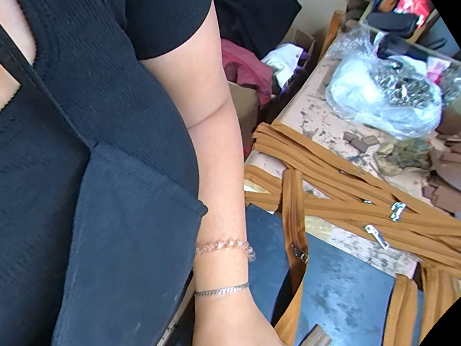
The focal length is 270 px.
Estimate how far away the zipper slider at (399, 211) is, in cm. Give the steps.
Endpoints: (402, 202), (392, 220)
Real size ~ 3.2 cm
Size in pixels = sqrt((402 - 392)**2 + (220 - 202)**2) = 21 px
Depth = focal length * real size / size in pixels = 270 * 3.2 / 21 = 41.1 cm
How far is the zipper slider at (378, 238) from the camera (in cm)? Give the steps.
Endpoints: (366, 225), (389, 248)
Real size ~ 4.6 cm
Size in pixels = sqrt((389 - 366)**2 + (248 - 225)**2) = 33 px
Depth = focal length * real size / size in pixels = 270 * 4.6 / 33 = 37.6 cm
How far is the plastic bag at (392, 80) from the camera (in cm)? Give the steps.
Endpoints: (325, 90), (441, 91)
Real size ~ 22.7 cm
Size in pixels = sqrt((441 - 325)**2 + (91 - 90)**2) = 116 px
Depth = focal length * real size / size in pixels = 270 * 22.7 / 116 = 52.8 cm
